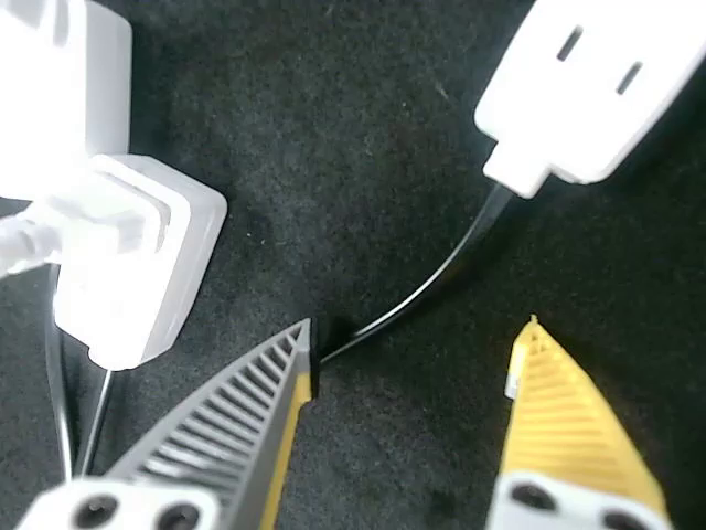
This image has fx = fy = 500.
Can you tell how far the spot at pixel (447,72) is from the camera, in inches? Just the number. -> 4.5
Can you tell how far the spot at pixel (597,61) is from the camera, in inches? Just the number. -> 3.4
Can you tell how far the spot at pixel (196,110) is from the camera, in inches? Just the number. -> 5.1
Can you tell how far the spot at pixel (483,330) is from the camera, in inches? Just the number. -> 4.6
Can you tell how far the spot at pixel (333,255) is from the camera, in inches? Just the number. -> 4.9
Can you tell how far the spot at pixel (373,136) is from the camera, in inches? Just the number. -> 4.7
